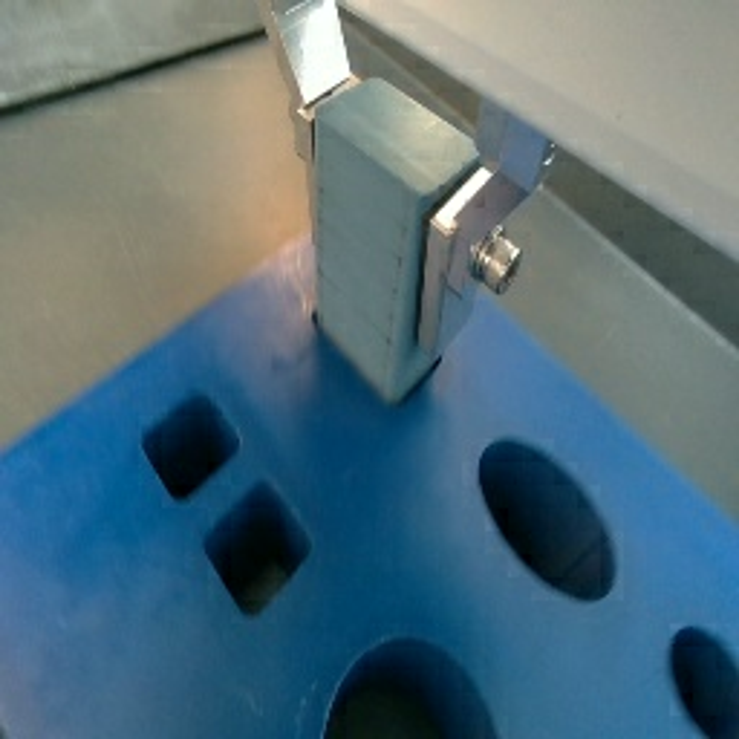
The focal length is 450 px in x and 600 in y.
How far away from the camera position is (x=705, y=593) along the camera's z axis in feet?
0.423

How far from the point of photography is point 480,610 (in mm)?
120

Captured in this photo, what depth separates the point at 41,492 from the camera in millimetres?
122

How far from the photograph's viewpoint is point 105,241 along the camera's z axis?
0.241m

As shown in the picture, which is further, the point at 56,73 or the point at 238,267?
the point at 56,73

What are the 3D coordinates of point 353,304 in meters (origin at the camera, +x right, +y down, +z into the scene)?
(-0.002, -0.014, 0.135)

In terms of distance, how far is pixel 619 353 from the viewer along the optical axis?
0.792 ft

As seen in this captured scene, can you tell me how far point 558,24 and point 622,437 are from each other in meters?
0.117

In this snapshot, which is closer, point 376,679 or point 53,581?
point 53,581

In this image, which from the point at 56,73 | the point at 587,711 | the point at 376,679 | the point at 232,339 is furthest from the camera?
the point at 56,73

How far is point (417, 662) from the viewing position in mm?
124

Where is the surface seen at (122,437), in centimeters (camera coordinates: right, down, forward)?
(-7.1, 1.5, 13.3)

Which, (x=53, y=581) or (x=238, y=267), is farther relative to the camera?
(x=238, y=267)

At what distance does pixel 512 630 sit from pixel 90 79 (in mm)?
353

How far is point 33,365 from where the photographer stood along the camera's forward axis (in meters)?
0.200

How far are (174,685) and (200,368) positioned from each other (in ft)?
0.233

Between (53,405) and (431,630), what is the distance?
0.172 metres

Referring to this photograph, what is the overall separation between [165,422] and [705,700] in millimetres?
170

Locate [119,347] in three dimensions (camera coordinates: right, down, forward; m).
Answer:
(-0.113, -0.007, 0.209)

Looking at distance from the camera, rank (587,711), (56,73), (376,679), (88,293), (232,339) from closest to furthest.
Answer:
(587,711) < (376,679) < (232,339) < (88,293) < (56,73)

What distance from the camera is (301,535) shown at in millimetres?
128

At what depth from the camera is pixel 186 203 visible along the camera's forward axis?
0.862 feet

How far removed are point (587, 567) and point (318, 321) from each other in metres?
0.106
